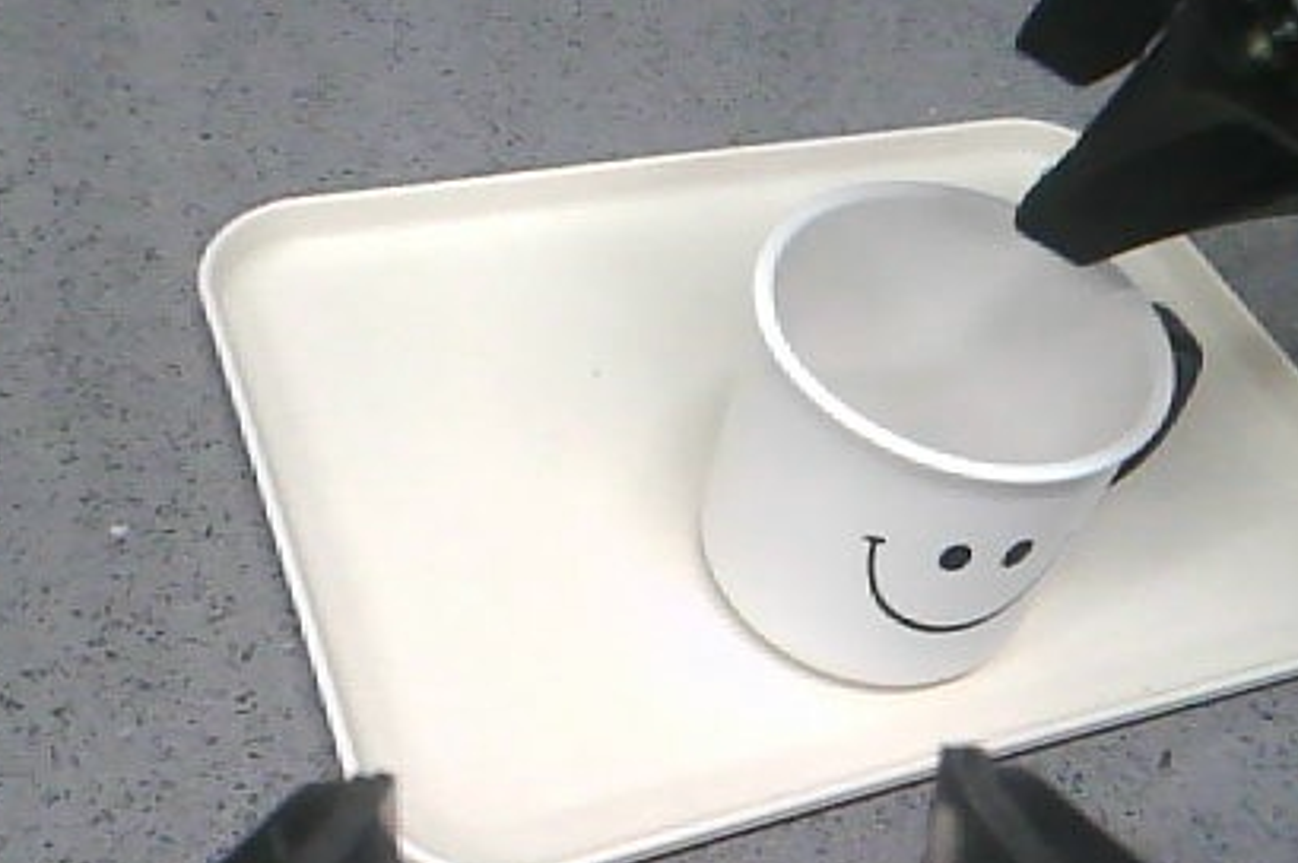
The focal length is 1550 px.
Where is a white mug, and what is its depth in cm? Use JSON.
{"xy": [950, 391], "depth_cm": 40.1}
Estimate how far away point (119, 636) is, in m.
0.350
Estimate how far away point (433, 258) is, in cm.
44.6
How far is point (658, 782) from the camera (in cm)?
34.7
